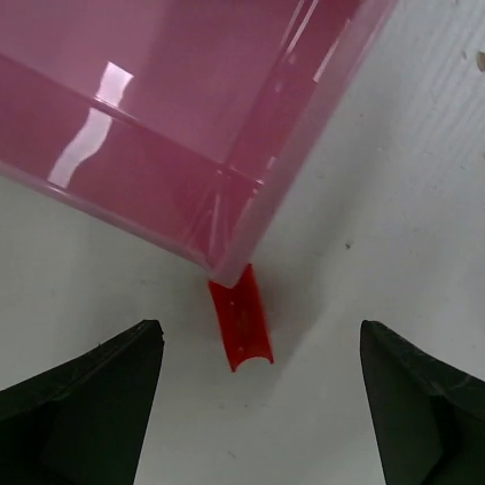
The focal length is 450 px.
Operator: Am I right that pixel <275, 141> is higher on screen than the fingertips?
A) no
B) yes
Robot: B
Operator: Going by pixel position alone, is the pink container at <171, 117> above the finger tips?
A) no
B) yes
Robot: B
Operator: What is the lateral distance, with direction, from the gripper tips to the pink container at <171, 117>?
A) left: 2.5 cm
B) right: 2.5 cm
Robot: A
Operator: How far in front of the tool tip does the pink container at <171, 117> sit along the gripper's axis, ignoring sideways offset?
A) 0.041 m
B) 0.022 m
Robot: A
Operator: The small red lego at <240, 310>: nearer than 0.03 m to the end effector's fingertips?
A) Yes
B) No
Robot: A
